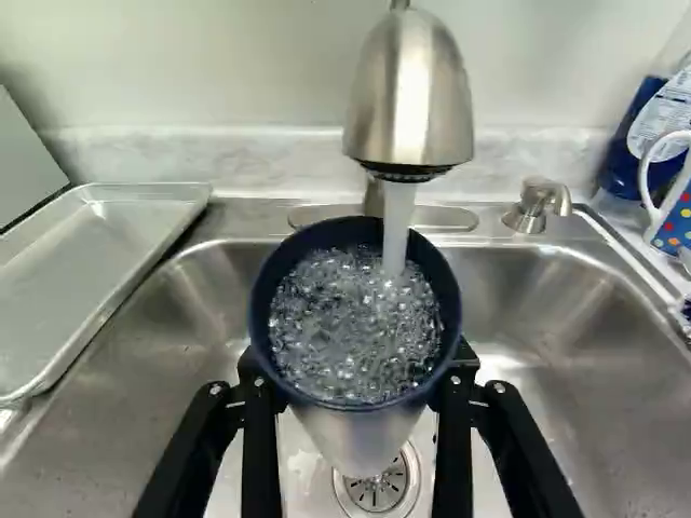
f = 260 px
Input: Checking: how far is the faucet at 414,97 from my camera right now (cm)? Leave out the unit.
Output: 8.7
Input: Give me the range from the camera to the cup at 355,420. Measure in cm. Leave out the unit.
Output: 8.9
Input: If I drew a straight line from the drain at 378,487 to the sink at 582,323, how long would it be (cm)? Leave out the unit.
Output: 33.0
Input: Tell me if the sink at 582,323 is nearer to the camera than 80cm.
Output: yes
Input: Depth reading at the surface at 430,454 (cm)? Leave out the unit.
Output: 34.8
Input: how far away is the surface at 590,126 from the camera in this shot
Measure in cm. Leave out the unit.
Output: 36.5
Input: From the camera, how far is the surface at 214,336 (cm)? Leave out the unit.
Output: 37.7
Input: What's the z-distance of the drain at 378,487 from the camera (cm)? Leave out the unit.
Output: 32.5
